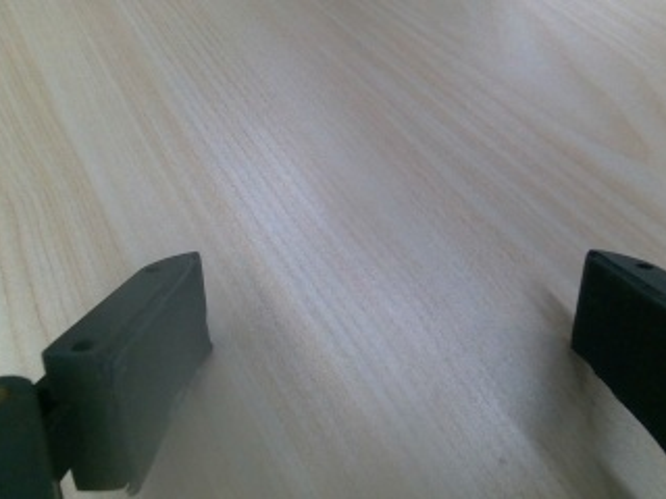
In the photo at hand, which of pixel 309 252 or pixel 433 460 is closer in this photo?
pixel 433 460

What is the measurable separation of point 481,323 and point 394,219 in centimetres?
3.4

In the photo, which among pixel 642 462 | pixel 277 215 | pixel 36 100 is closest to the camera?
pixel 642 462

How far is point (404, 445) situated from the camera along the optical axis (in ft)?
0.304

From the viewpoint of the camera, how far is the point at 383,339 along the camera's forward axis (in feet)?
0.338

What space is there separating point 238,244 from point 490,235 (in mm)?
64

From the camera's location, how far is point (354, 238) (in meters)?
0.115

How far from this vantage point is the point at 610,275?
0.077 m

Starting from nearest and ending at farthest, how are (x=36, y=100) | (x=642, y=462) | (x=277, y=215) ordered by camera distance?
(x=642, y=462) → (x=277, y=215) → (x=36, y=100)

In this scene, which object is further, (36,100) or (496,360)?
(36,100)

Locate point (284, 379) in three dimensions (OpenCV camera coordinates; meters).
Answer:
(-0.011, 0.029, 0.100)

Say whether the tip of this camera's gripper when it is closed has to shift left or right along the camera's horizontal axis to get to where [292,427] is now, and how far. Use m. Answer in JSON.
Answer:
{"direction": "left", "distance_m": 0.022}

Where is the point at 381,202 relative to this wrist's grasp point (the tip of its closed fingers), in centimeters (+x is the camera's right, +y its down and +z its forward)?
(0.0, -2.1, 0.8)

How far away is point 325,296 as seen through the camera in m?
0.108

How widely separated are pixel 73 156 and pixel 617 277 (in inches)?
5.44

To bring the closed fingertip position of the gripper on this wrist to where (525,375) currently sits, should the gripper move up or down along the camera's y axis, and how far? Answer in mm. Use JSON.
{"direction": "down", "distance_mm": 19}

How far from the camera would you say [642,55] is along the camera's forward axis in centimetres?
14.3

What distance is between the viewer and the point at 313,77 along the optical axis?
0.468ft

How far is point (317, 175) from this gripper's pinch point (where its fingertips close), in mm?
36

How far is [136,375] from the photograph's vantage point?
6.5 cm

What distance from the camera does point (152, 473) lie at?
0.093 m

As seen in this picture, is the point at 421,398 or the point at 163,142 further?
the point at 163,142

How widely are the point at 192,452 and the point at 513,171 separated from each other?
0.105m

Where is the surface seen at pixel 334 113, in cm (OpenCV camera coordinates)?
(0.0, -4.1, 13.5)

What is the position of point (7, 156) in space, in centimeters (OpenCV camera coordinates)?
(-9.3, -2.7, 13.2)

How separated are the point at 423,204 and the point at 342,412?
2.23 inches

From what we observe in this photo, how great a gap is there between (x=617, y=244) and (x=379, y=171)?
0.064 m
